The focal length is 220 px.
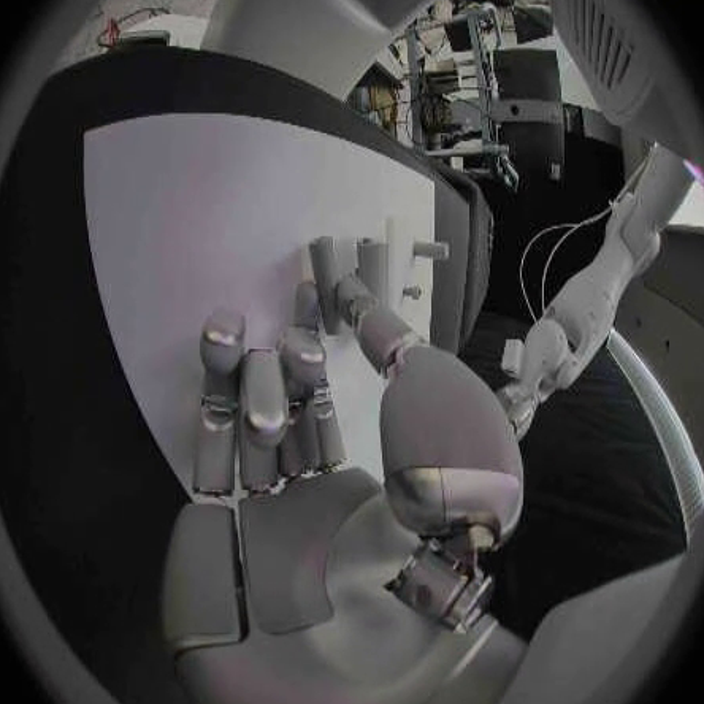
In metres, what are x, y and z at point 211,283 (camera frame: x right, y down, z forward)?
(-0.070, -0.027, 0.090)

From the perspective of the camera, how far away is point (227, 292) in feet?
0.32

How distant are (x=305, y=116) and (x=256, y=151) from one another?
46 millimetres

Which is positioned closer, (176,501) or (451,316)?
(176,501)

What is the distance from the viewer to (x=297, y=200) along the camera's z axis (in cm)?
11.8

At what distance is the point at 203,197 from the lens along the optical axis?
75 mm

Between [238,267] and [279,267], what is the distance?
0.03 metres

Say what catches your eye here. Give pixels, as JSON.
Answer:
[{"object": "grey block", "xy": [325, 262]}]

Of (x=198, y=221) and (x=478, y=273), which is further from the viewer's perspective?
(x=478, y=273)

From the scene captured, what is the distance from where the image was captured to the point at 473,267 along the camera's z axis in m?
0.89

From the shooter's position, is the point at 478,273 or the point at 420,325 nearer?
the point at 420,325

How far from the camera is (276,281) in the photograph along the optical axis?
12.0 centimetres

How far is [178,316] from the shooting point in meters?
0.08

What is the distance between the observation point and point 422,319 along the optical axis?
33.0 centimetres

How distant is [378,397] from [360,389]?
0.04 meters

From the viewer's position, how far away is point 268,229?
10.8 centimetres

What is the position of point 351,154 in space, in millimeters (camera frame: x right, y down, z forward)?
(0, -128, 143)

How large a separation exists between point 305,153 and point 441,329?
418 millimetres
